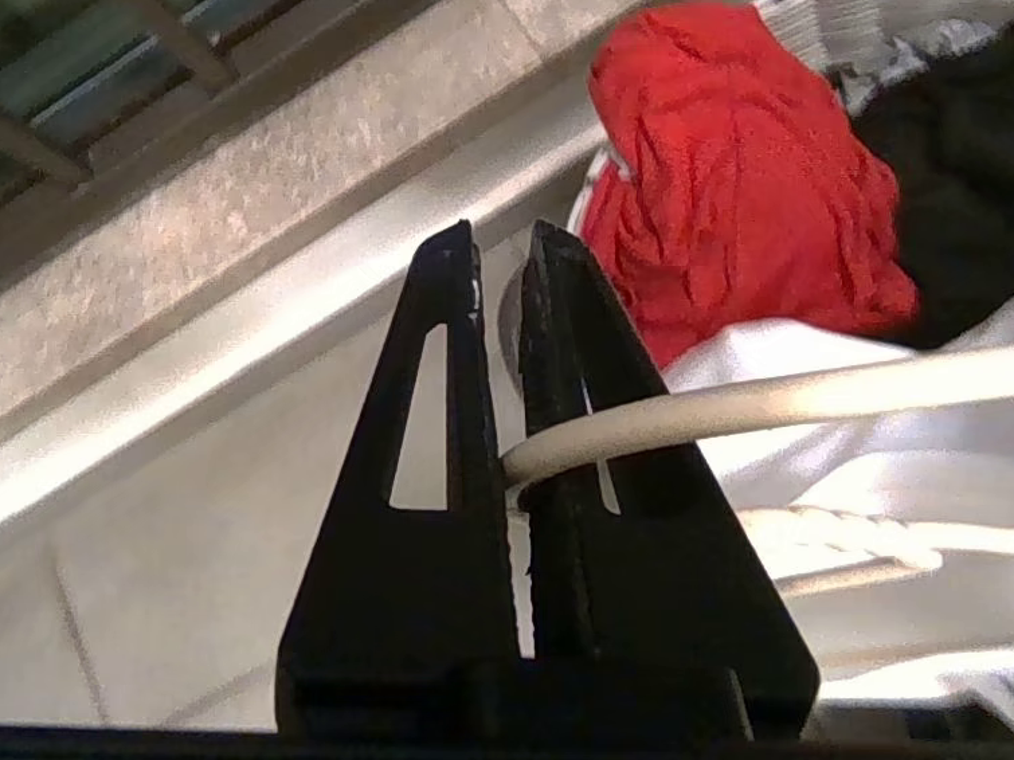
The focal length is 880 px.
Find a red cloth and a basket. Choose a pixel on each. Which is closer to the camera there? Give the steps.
Red cloth: pixel (740, 234), depth ≈ 46.1 cm
Basket: pixel (842, 10), depth ≈ 54.0 cm
Depths: 46.1 < 54.0
Closer: red cloth
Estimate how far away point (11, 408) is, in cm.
66.5
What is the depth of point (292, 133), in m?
0.655
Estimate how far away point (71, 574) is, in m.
0.903
